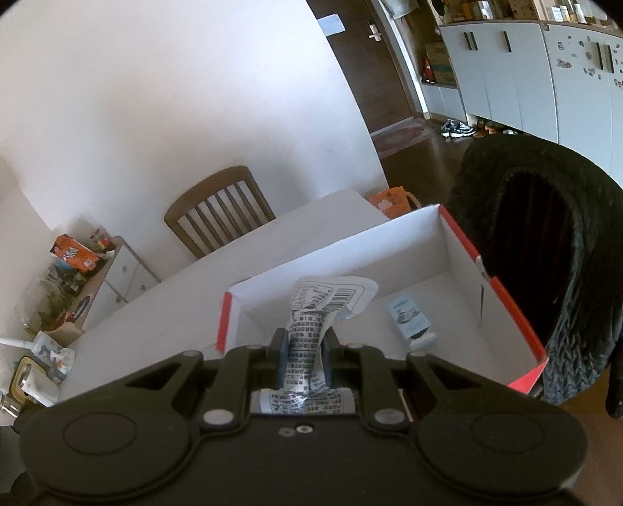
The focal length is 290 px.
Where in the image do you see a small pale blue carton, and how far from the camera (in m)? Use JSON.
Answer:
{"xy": [409, 315], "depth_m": 0.292}

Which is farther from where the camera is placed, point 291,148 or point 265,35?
point 291,148

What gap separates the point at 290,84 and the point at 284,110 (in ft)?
0.40

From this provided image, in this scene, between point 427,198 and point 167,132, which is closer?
point 167,132

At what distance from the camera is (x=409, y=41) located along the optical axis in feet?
6.70

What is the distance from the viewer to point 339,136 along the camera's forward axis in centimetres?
121.5

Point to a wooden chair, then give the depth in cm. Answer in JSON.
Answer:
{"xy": [218, 210], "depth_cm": 130.0}

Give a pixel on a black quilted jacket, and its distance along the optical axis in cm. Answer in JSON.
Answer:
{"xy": [545, 253], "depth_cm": 46.6}

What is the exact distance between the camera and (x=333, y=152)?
1.25 metres

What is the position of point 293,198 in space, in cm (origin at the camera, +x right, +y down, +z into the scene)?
(-5.8, -31.9, 134.9)

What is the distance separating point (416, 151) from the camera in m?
2.23

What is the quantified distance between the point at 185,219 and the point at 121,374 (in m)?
0.89

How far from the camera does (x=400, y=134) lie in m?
2.55

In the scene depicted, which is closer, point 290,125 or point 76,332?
point 76,332

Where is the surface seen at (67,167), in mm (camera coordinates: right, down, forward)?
(-1131, -471, 970)

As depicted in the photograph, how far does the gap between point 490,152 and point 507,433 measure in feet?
2.08

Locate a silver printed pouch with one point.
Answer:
(312, 311)

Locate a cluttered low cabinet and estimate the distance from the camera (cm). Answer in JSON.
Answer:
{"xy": [97, 280], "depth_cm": 102.4}

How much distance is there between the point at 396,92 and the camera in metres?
2.56

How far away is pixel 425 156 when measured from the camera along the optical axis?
6.904 ft

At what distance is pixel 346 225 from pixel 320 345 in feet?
1.42

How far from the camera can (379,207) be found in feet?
4.31
